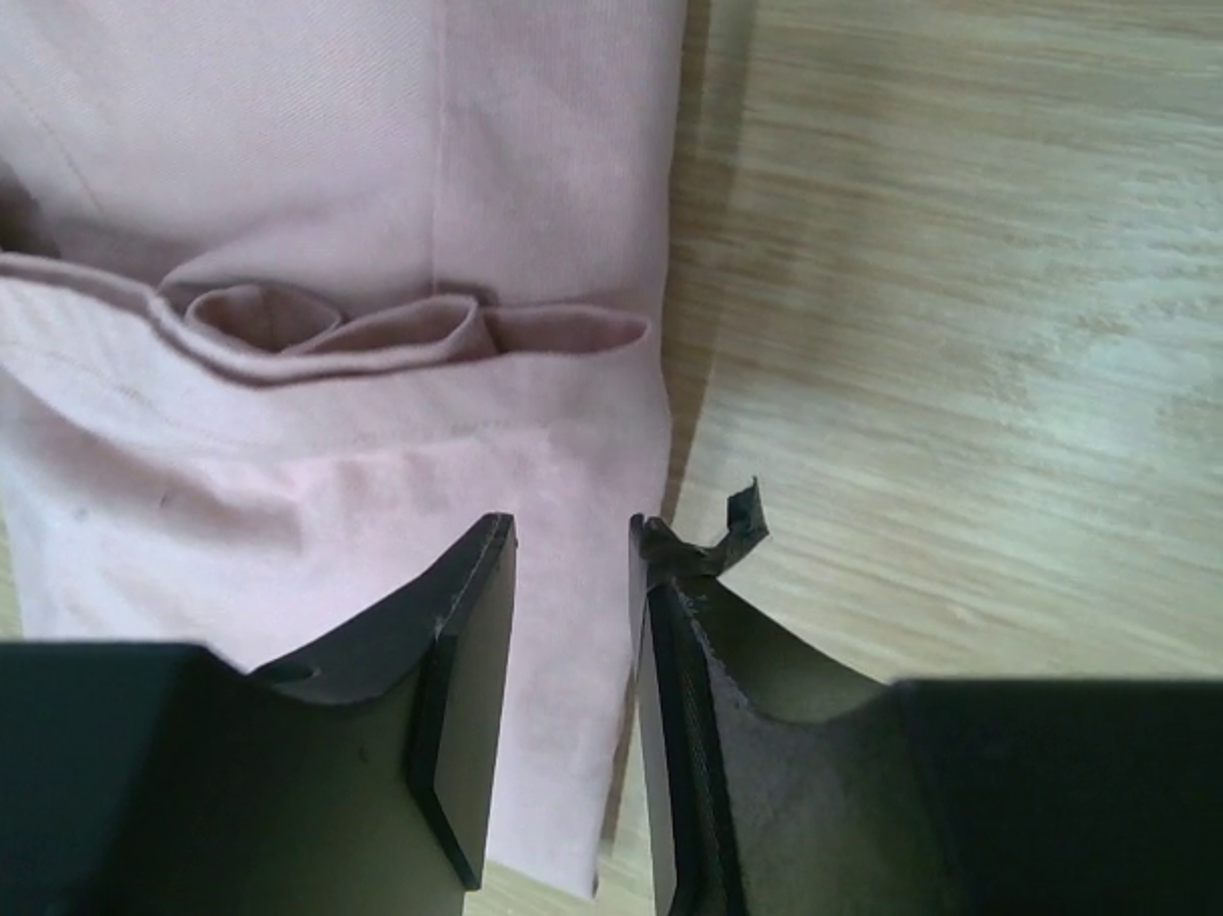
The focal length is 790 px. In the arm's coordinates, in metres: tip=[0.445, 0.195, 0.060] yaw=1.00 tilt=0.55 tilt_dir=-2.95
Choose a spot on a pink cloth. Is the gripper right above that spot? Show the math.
Pink cloth: pixel (320, 308)
Spot straight below the gripper: (612, 470)
Error right in the image ≈ -0.060 m
Error up in the image ≈ 0.031 m
Image right, in the arm's axes = (cos(yaw), sin(yaw)) = (cos(1.00), sin(1.00)) = (0.540, 0.841)
Image up, in the arm's axes = (-sin(yaw), cos(yaw)) = (-0.841, 0.540)
Move = error right * image right + error up * image up = -0.060 * (0.540, 0.841) + 0.031 * (-0.841, 0.540) = (-0.058, -0.034) m
Goal = tip + move = (0.445, 0.195) + (-0.058, -0.034) = (0.387, 0.161) m
Distance to move = sqrt((-0.058)^2 + (-0.034)^2) = 0.067 m
Lined up (within 0.02 m)? 0.067 >= 0.02, so no
